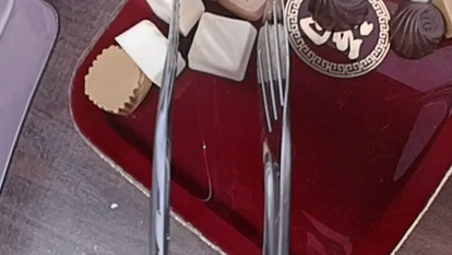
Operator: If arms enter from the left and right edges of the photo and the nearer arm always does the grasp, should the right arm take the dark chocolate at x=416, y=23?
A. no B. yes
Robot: B
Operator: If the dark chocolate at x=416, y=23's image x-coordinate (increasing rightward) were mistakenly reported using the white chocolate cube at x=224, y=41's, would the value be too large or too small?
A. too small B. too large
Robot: A
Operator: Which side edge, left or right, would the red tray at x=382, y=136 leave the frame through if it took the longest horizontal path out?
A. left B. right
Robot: A
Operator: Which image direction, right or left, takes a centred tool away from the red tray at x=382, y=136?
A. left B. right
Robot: A
